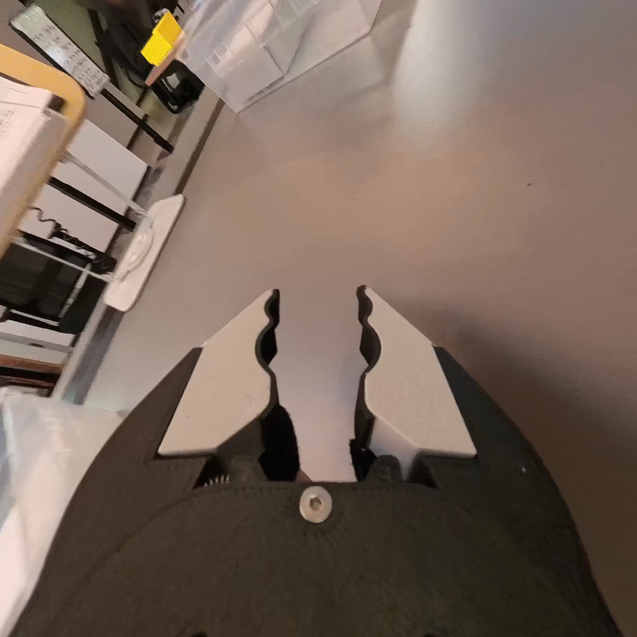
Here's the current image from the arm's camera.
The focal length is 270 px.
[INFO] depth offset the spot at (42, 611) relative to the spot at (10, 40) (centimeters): -427
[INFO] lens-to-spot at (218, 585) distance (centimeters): 4
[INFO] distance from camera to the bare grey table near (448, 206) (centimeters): 17
